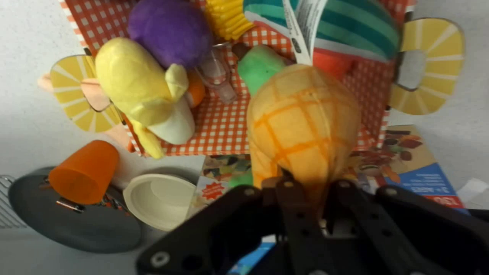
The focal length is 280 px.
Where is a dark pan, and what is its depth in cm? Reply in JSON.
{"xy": [68, 225], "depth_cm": 59.5}
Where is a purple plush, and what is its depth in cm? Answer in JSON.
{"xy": [170, 31], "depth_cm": 24.2}
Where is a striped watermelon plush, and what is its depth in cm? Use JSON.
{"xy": [355, 31], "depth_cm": 19.0}
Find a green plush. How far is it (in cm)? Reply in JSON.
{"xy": [260, 64], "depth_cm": 29.0}
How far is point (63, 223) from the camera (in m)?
0.593
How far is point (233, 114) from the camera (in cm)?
33.9
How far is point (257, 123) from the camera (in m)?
0.149
